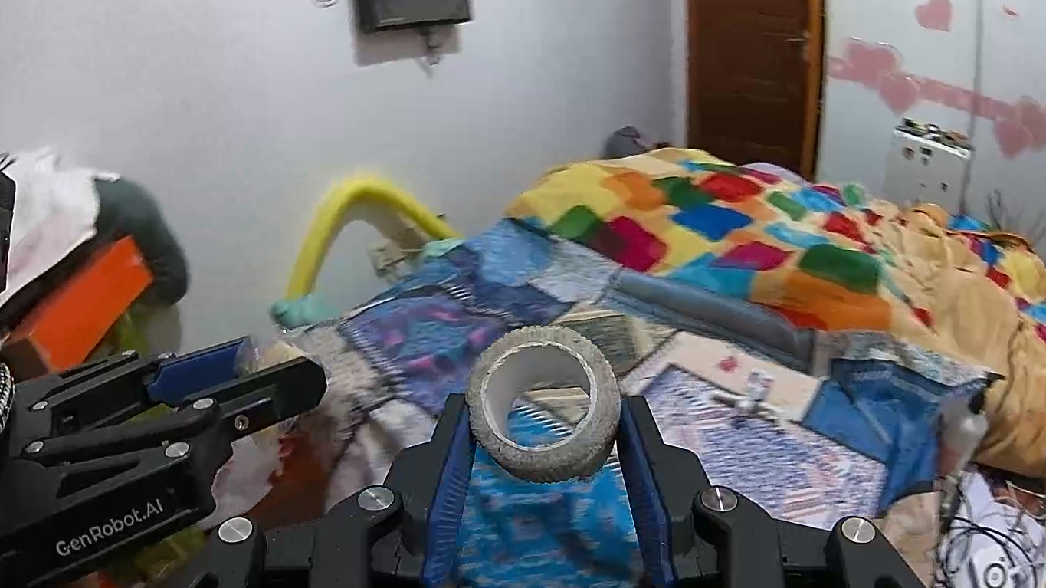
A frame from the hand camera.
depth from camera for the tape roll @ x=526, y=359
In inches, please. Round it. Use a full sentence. From where the picture was taken, the tape roll @ x=526, y=359 is about 5 inches away.
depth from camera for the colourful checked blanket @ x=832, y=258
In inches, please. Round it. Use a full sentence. From where the picture was taken, the colourful checked blanket @ x=832, y=258 is about 27 inches away.
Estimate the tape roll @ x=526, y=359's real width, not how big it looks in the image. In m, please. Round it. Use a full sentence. A gripper closing on the tape roll @ x=526, y=359 needs an opening of about 0.04 metres.
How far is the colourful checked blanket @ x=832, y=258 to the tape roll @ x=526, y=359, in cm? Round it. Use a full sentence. Measured in 3D, the distance from the colourful checked blanket @ x=832, y=258 to the tape roll @ x=526, y=359 is 74 centimetres.
